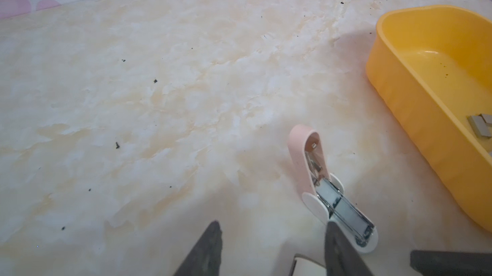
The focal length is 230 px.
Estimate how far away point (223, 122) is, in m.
0.244
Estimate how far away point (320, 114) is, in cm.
26.0
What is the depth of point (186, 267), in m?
0.069
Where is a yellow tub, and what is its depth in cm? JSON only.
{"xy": [449, 67], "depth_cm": 32.0}
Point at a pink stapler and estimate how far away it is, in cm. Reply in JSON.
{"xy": [321, 190], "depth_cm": 18.8}
